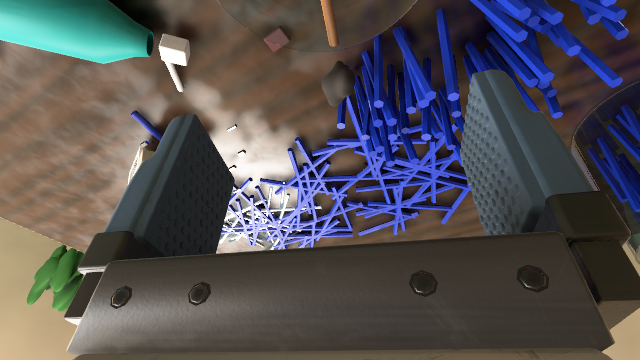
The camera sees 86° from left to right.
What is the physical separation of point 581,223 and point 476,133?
0.049m

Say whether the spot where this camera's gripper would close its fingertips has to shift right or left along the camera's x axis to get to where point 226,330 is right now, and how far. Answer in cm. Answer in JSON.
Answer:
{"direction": "left", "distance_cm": 2.2}

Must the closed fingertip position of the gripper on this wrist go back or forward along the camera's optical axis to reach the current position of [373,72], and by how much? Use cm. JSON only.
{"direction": "forward", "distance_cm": 23.8}

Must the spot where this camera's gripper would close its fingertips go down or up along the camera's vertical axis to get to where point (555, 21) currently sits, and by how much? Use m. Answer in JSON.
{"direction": "up", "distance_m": 0.100}

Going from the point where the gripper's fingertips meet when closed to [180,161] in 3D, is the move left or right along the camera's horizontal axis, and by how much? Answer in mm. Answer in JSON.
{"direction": "left", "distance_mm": 50}

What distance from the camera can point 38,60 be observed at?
0.434 m

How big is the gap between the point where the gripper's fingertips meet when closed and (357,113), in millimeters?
362

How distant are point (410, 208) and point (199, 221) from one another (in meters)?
0.571

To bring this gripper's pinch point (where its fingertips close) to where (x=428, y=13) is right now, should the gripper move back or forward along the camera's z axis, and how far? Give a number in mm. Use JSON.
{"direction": "forward", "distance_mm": 243}

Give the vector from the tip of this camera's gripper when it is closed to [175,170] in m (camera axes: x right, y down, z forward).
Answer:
(-0.051, 0.014, -0.022)

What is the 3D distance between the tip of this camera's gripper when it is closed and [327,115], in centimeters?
36.3

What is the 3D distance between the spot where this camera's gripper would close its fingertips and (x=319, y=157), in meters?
0.410

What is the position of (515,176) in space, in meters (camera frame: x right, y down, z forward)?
(0.047, -0.001, 0.081)

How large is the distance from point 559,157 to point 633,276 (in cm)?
2.9

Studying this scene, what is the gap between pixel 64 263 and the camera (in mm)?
1549

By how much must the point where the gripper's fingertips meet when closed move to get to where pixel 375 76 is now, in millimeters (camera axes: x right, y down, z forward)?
(50, -86, 210)

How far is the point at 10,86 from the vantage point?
466 millimetres

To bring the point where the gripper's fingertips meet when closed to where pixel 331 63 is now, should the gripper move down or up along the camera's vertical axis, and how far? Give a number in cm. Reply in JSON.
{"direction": "up", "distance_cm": 12.7}

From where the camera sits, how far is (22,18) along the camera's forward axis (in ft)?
1.084

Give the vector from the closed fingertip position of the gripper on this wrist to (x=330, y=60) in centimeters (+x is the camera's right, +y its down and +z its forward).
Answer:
(0.8, -13.0, 29.0)
